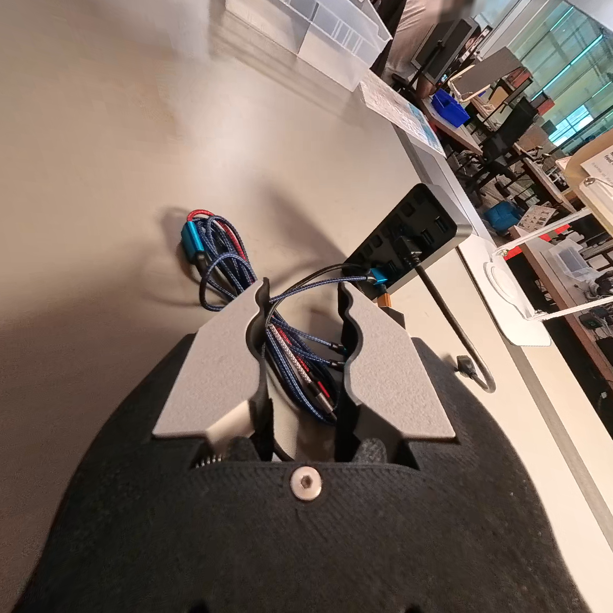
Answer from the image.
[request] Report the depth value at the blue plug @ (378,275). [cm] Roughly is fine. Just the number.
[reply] 22
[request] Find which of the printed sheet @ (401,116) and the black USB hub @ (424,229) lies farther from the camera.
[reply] printed sheet
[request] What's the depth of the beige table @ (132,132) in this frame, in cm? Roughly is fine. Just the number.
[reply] 21
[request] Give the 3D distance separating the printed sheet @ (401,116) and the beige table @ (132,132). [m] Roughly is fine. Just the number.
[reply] 0.66
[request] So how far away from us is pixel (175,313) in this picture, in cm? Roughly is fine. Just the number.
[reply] 16
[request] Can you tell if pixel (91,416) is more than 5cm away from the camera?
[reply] yes
